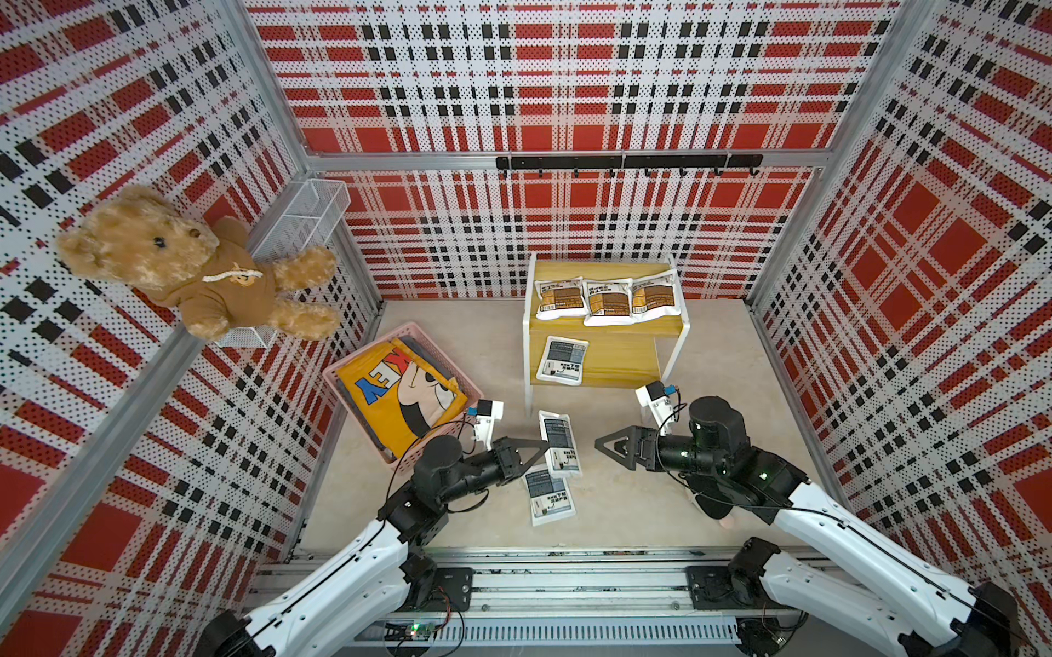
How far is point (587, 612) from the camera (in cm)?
73.6
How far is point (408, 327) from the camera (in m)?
1.080
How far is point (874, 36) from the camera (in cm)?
75.8
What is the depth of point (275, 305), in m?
0.620
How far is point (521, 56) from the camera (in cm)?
77.4
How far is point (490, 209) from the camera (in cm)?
105.0
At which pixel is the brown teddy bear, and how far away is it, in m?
(133, 235), 0.489 m
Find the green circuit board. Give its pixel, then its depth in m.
(417, 632), 0.702 m
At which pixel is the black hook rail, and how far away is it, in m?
(609, 162), 0.914 m
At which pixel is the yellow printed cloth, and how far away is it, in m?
(404, 395), 0.949 m
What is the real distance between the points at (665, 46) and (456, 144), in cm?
46.9
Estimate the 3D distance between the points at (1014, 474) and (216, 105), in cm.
139.0
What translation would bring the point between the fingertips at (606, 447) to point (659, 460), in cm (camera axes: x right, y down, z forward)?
7.4, 0.0, -7.6
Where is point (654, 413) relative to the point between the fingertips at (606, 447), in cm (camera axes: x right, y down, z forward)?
7.3, -6.8, -4.7
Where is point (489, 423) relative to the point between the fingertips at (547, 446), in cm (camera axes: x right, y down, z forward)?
-10.0, -4.6, -2.3
